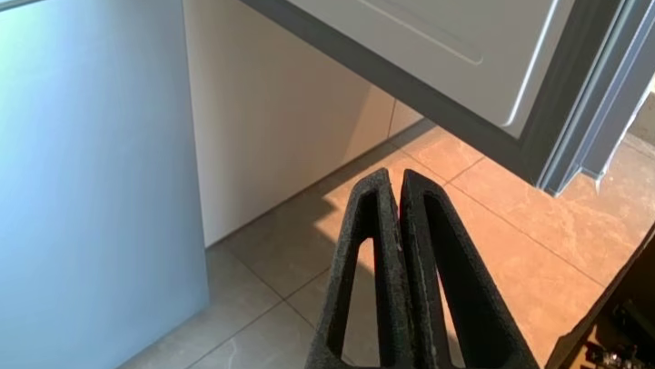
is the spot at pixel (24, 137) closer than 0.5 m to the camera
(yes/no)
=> no
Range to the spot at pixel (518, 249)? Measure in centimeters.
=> 147.2
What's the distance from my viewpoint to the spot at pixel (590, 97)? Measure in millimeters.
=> 370
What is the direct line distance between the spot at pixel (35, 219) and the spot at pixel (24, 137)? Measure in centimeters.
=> 13.0
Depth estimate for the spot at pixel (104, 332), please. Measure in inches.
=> 40.7
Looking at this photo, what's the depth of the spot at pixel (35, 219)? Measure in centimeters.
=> 80.1
